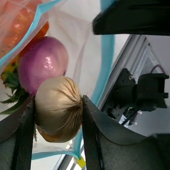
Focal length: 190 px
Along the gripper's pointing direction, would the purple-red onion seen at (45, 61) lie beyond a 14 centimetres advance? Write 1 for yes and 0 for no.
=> 0
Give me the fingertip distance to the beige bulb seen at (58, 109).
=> 1.8 centimetres.
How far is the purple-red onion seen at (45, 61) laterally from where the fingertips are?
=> Left 1.6 centimetres.
